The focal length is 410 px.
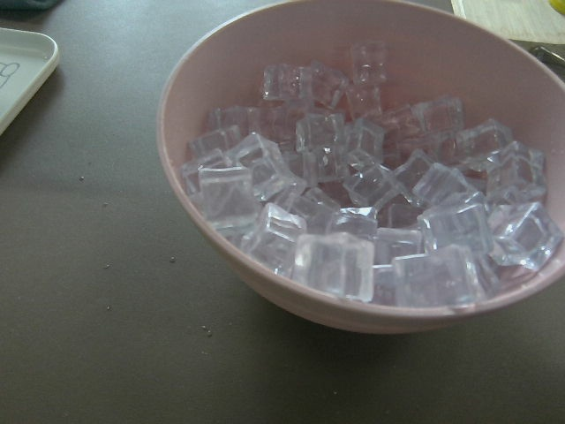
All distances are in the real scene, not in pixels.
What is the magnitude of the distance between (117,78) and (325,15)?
191 mm

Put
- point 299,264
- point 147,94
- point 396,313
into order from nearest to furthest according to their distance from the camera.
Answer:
point 396,313, point 299,264, point 147,94

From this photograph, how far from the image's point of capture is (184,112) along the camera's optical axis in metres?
0.20

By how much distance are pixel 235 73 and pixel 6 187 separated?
176mm

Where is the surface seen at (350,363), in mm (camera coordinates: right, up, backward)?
(36, -79, -219)

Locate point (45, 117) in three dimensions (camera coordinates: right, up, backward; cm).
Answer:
(-18.2, 7.4, -31.4)

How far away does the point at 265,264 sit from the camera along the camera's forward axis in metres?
0.16

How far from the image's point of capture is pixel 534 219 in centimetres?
17.4

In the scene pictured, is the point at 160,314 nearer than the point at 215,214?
No

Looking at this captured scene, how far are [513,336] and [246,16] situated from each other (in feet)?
0.76

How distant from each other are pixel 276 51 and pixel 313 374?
0.18 m

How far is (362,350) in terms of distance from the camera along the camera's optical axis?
8.77 inches

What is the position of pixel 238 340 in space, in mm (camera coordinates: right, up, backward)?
(-24, -69, -224)

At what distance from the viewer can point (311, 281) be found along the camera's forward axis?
0.15 meters

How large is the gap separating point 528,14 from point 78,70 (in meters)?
0.42

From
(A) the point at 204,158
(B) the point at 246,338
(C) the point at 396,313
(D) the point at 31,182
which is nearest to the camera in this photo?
(C) the point at 396,313

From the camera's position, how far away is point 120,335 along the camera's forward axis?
0.731 feet

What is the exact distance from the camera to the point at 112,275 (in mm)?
243

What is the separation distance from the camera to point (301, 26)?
0.801 feet

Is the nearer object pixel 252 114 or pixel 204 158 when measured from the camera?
pixel 204 158

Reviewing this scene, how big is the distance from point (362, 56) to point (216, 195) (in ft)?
0.48

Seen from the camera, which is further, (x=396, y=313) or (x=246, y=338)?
(x=246, y=338)

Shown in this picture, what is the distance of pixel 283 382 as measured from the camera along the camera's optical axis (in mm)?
212
